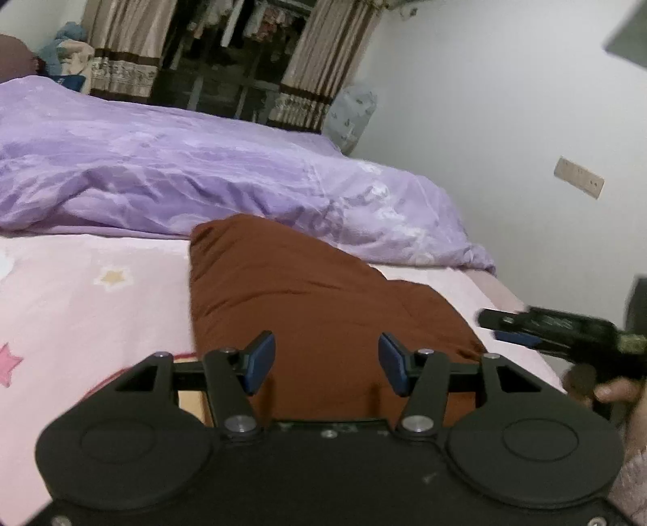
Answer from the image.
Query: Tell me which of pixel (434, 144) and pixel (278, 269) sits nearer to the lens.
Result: pixel (278, 269)
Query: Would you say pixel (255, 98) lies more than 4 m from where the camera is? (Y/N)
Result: N
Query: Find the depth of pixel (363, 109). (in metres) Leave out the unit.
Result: 2.15
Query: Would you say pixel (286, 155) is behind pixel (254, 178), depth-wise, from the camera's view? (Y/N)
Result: Y
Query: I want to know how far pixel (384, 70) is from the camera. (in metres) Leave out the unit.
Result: 2.06
